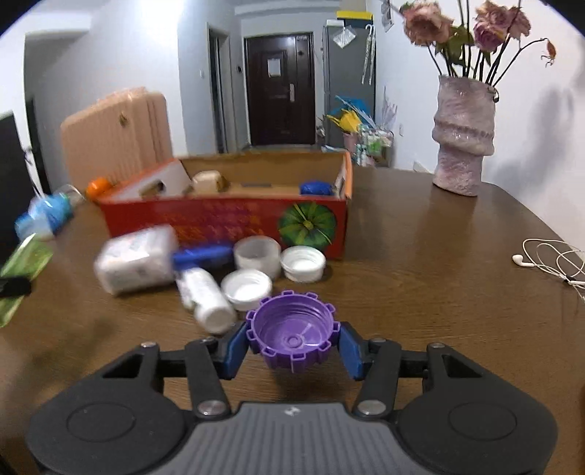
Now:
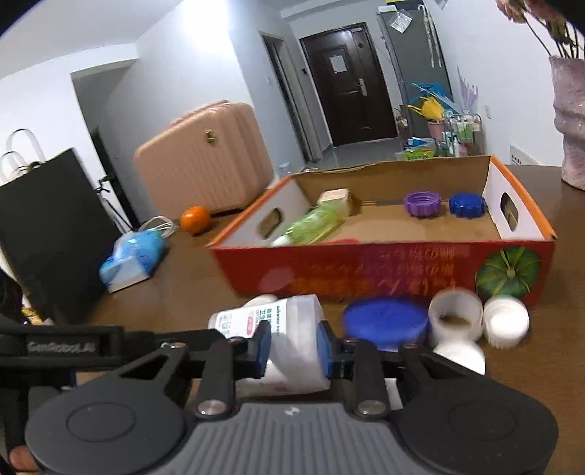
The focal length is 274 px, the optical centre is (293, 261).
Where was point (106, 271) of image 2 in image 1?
[20, 225]
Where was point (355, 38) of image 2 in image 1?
[297, 46]
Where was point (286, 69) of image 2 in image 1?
[222, 65]
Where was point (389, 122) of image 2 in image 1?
[309, 129]
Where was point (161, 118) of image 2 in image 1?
[93, 96]
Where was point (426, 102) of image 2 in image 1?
[346, 114]
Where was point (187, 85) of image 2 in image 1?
[125, 66]
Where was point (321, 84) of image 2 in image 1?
[252, 85]
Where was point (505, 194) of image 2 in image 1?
[343, 179]
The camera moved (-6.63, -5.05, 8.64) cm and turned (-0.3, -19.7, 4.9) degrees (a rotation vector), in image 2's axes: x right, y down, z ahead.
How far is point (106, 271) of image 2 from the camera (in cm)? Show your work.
Same point in image 1: (20, 225)
Lens distortion: too large to triangulate
Depth by eye ≈ 43.6 cm
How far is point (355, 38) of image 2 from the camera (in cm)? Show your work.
Same point in image 1: (297, 46)
Lens distortion: too large to triangulate
Depth by eye ≈ 319.6 cm
